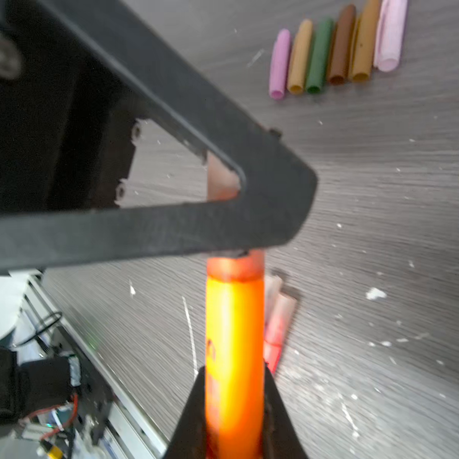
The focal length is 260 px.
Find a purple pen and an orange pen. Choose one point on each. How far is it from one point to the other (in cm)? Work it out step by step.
Purple pen: at (281, 50), depth ≈ 23.5 cm
Orange pen: at (235, 357), depth ≈ 6.0 cm
Offset across the image ≈ 18.8 cm
Depth offset = 23.5 − 6.0 = 17.5 cm
Total distance = √(offset across the image² + depth offset²) = √(18.8² + 17.5²) = 25.7 cm
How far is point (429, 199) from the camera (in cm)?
15.9
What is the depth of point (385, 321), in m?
0.16
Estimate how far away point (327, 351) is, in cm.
17.9
